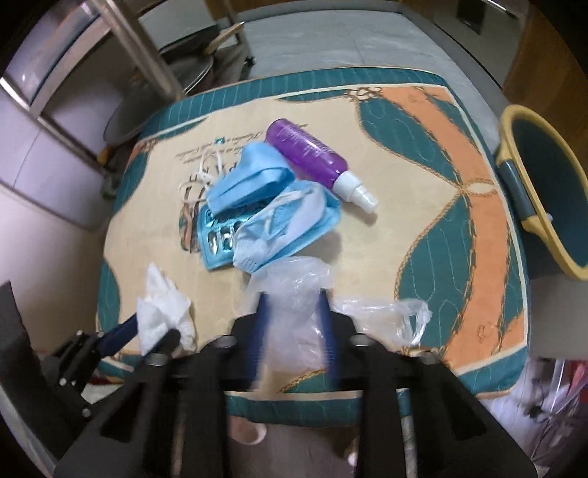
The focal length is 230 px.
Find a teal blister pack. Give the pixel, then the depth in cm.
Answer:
(217,243), 19.2 cm

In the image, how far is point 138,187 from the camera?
252 millimetres

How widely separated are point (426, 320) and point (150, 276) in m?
0.247

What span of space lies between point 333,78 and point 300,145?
0.506 ft

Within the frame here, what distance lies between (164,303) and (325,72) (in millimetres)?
341

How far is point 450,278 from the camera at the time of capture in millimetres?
154

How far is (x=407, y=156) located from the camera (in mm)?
194

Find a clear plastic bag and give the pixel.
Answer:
(294, 276)

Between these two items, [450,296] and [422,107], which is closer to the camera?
[450,296]

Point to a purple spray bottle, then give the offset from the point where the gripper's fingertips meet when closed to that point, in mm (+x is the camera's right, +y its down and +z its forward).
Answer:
(304, 154), offset (8, -112, 54)

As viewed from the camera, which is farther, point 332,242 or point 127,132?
point 127,132

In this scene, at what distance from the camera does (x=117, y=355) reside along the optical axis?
0.612 feet

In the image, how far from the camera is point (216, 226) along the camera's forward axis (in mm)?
196

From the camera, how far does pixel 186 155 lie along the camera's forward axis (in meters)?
0.248

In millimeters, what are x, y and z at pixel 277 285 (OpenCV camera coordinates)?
(-9, 23, 119)

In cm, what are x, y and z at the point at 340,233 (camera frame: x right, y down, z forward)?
(3.8, -0.8, 18.5)

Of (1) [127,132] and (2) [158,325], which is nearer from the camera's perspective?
(2) [158,325]

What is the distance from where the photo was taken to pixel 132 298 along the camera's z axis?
0.670 ft

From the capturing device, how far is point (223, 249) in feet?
0.620

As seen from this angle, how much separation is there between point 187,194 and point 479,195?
30.9cm
